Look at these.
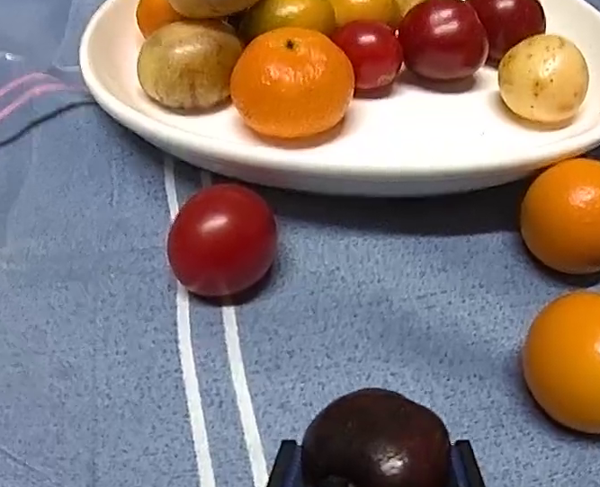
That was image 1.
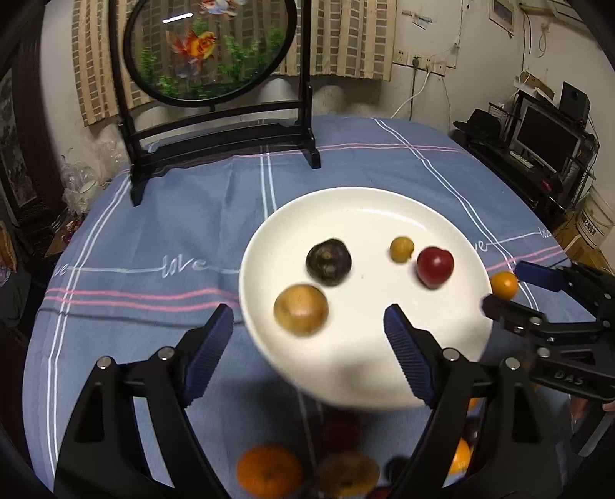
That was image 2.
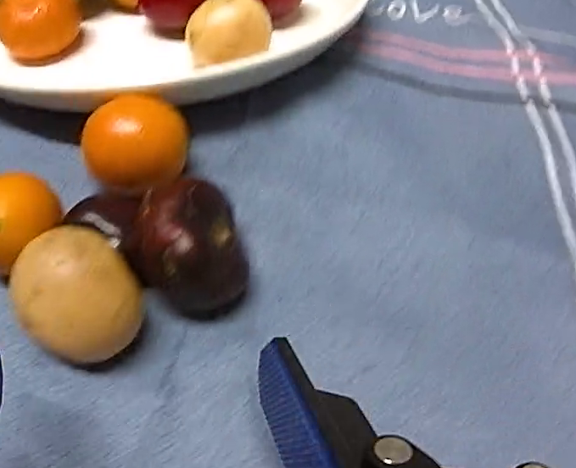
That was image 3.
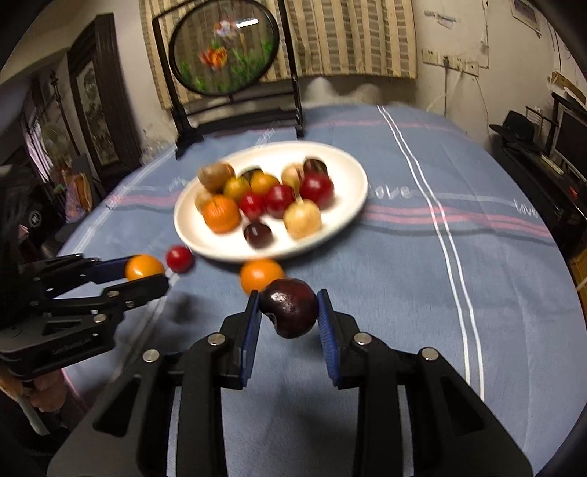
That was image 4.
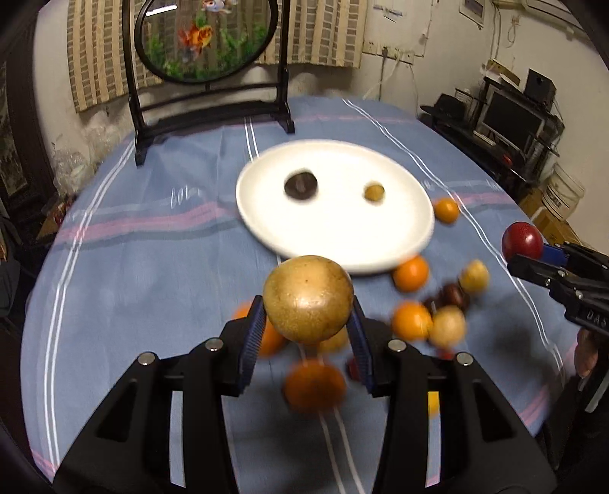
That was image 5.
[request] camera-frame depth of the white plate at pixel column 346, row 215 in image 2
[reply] 0.288 metres
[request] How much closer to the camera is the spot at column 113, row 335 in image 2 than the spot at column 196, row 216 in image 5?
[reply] 0.104 metres
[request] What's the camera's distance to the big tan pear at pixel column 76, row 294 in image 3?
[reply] 0.127 metres
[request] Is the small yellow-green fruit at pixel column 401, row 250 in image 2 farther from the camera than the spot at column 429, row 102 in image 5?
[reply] No
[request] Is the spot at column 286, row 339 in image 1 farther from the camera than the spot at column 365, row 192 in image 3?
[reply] No
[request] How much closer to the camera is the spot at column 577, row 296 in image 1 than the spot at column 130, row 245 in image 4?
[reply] 0.170 metres
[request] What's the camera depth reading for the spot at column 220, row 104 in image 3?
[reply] 0.226 metres
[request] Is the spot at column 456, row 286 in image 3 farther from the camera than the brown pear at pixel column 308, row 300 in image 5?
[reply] Yes
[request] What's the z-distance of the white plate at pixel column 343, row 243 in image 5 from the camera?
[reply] 0.262 metres
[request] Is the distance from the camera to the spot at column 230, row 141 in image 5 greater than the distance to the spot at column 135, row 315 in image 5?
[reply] Yes
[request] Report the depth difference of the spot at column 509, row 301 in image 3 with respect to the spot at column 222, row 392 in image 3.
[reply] 0.029 metres
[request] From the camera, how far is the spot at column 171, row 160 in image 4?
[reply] 0.522 metres
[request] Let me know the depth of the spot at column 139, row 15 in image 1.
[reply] 0.238 metres
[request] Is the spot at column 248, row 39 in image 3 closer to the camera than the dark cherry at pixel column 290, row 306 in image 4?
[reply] No
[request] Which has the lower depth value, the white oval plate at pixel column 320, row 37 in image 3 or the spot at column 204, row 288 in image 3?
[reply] The spot at column 204, row 288 in image 3
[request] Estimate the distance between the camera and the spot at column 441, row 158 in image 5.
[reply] 0.435 metres
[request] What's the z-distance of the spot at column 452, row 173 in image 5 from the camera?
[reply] 0.394 metres
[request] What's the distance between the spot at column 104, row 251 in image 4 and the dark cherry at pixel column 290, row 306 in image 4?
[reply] 0.377 metres
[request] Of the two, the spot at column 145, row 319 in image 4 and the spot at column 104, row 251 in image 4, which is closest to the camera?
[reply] The spot at column 145, row 319 in image 4
